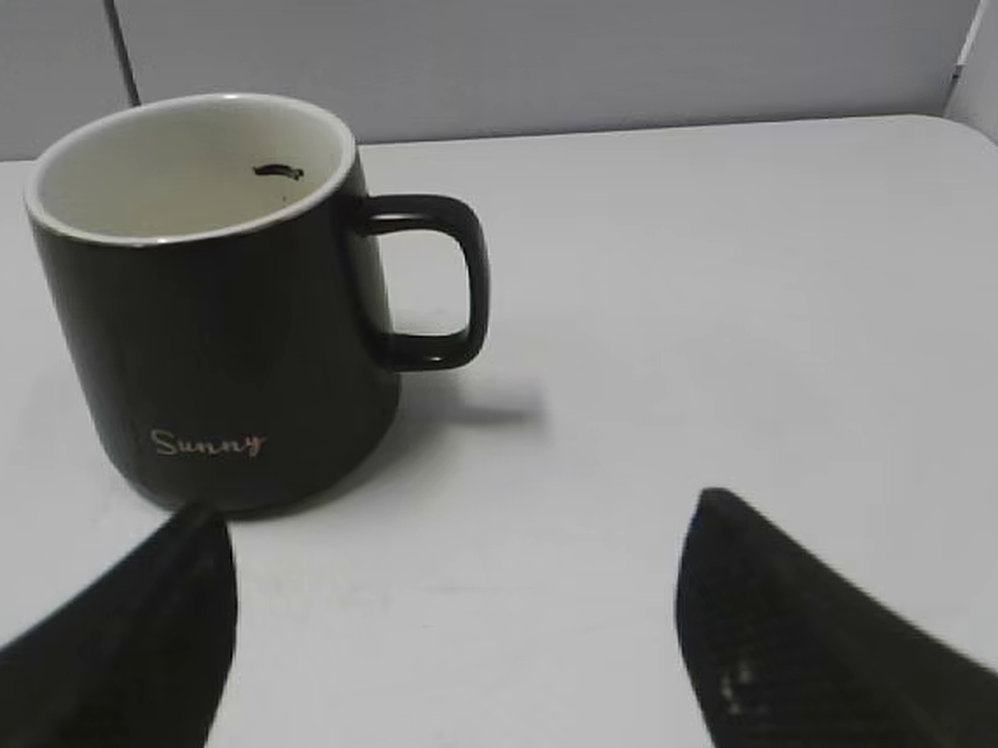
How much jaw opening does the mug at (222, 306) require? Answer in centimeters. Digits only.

11.0

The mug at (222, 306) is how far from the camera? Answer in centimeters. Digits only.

19.5

